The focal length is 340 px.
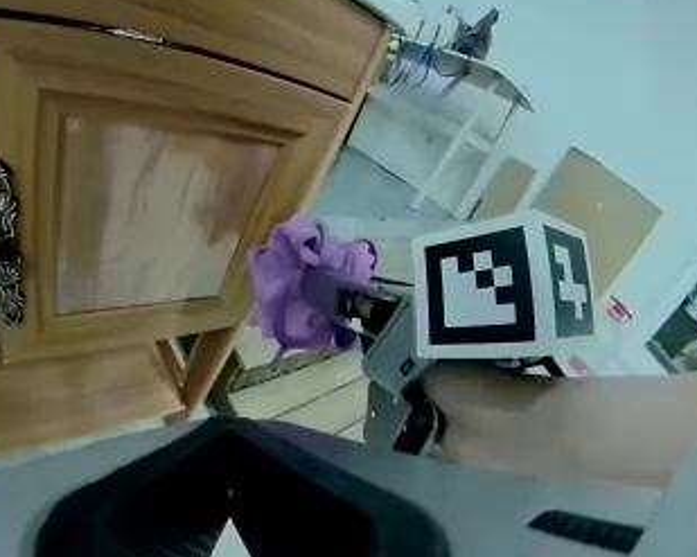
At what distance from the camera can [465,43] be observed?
1450mm

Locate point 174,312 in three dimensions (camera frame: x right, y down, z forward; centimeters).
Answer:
(-17.6, 3.8, 31.9)

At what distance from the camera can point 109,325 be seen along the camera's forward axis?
10.40 inches

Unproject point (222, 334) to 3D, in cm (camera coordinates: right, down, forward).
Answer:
(-16.8, 8.0, 44.1)

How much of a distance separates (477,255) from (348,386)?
733 millimetres

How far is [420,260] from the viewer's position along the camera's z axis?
0.620 ft

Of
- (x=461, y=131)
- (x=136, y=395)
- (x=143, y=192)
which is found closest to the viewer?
(x=143, y=192)

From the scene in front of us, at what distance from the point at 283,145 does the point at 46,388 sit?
1.765 feet

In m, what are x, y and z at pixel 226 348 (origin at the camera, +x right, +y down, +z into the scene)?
(-0.163, 0.100, 0.448)

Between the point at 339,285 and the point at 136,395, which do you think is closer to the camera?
the point at 339,285

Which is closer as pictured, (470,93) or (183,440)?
(183,440)

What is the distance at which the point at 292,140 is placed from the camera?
270mm

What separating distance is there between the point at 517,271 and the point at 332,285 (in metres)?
0.132

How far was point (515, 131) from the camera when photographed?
1.926 meters

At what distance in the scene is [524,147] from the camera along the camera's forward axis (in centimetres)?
200.8

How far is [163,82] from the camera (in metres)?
0.162

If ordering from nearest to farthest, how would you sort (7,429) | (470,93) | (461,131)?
(7,429) < (461,131) < (470,93)

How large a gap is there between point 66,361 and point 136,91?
532 mm

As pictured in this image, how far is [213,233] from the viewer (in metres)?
0.287

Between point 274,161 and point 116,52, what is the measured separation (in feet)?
0.519

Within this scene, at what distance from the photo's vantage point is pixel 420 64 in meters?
1.792

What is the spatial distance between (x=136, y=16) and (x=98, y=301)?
0.231 meters

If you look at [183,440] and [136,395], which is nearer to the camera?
[183,440]
